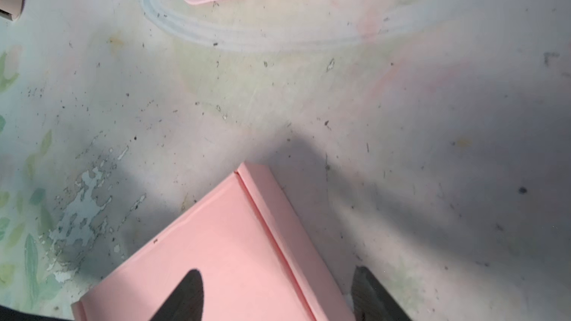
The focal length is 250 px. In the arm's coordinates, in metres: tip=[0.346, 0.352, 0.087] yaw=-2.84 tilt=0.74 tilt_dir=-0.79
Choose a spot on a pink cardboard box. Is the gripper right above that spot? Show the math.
Pink cardboard box: pixel (276, 305)
Where the gripper would land: (300, 256)
Gap right in the image ≈ -0.012 m
Gap up in the image ≈ -0.021 m
Image right, in the arm's axes = (cos(yaw), sin(yaw)) = (cos(-2.84), sin(-2.84)) = (-0.955, -0.297)
Image up, in the arm's axes = (-sin(yaw), cos(yaw)) = (0.297, -0.955)
Move = gap right · image right + gap up · image up = -0.012 · (-0.955, -0.297) + (-0.021) · (0.297, -0.955) = (0.005, 0.024) m
New position = tip + move = (0.346, 0.352) + (0.005, 0.024) = (0.351, 0.376) m
Distance to move = √(0.005² + 0.024²) = 0.025 m
Lined up (within 0.02 m)? 0.025 ≥ 0.02, so no
